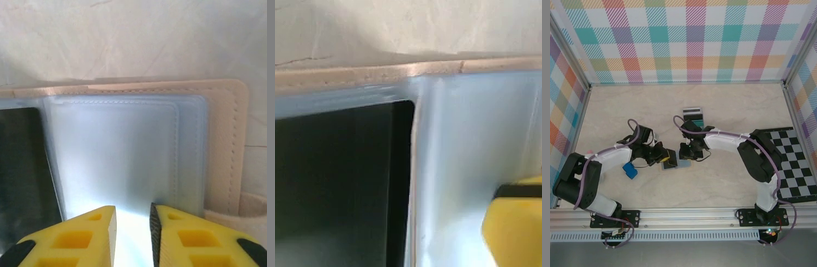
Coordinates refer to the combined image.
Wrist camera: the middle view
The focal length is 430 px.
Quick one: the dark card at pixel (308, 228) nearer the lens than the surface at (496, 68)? Yes.
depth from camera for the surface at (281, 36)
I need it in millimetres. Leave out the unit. 100
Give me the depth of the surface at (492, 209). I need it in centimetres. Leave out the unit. 15
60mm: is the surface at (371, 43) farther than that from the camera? Yes.
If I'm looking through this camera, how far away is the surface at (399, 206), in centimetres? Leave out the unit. 14
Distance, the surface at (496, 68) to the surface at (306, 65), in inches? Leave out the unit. 3
